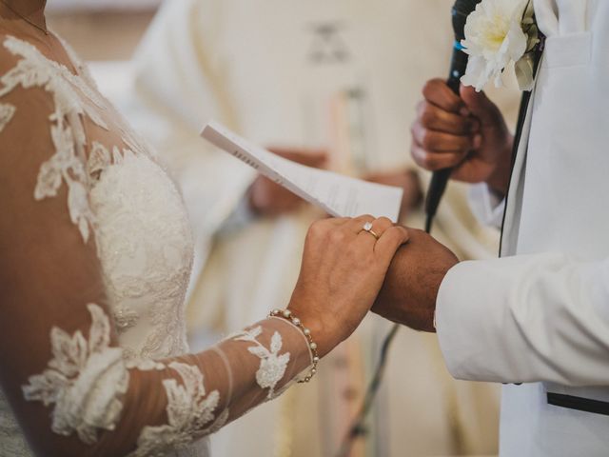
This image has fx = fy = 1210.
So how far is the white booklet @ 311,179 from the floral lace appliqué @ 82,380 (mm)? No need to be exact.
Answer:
364
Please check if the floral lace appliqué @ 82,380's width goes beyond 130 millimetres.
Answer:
nope
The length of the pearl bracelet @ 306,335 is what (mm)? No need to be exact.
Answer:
58
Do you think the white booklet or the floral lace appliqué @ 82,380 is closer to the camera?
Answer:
floral lace appliqué
